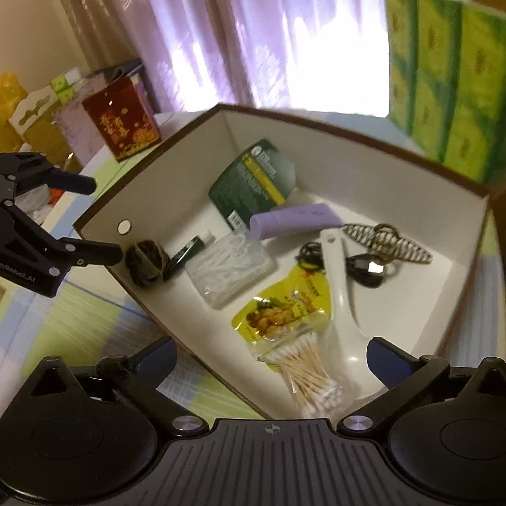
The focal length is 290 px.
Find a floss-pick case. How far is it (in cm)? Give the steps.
Location: (230, 272)
Edges: (197, 289), (261, 244)
Apparent span = √((261 - 197)² + (289 - 244)²) = 78 px
Actual span ≈ 8.2 cm
Depth = focal length × actual span / apparent span = 290 × 8.2 / 78 = 30.5 cm
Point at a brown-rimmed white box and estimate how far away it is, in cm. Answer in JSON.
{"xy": [463, 279], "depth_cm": 17.6}
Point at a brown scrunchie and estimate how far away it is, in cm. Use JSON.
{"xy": [143, 262], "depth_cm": 29.4}
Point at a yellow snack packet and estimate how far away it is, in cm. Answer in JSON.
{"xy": [284, 311], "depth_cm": 26.8}
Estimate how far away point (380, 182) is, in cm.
27.3
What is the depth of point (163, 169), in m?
0.315
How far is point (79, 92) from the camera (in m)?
0.847
